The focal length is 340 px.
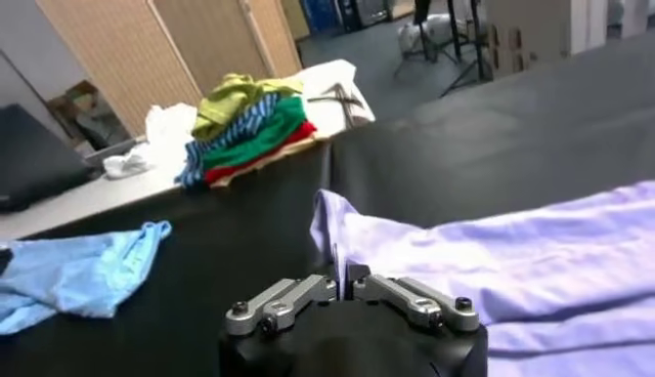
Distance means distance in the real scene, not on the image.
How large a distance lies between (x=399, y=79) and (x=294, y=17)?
16.837ft

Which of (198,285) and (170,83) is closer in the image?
(198,285)

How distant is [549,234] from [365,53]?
170.15 inches

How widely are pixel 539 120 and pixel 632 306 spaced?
0.817ft

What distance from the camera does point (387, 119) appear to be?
22.67 inches

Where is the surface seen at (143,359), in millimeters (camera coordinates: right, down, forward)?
(-185, 170, 334)

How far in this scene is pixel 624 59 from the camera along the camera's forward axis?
0.46 m

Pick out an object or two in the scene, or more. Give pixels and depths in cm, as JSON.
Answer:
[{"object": "shirt", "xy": [512, 256], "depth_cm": 27.3}]

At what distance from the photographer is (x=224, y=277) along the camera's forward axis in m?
0.40

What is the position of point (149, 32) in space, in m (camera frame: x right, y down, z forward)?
(-0.978, -0.863, 1.831)

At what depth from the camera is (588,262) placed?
0.26 m

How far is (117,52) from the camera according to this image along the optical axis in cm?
177.6

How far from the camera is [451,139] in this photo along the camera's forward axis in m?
0.46

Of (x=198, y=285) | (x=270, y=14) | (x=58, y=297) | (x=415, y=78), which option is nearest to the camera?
(x=198, y=285)

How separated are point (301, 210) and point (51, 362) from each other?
336mm

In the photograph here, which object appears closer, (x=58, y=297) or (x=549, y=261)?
(x=549, y=261)

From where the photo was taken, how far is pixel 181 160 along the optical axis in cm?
80.6

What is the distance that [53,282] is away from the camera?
482mm
